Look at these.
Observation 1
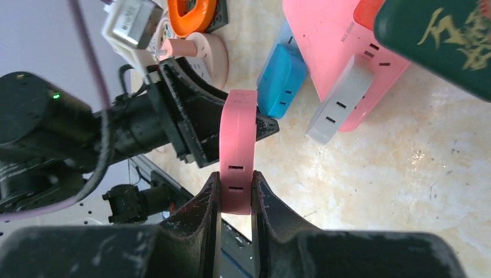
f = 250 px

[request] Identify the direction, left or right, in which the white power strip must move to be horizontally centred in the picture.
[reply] Left
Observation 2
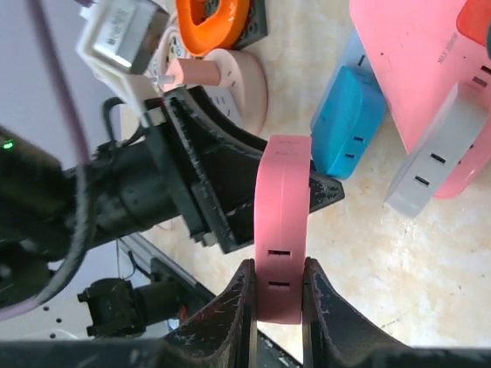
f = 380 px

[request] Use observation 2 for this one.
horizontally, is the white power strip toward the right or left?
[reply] Right
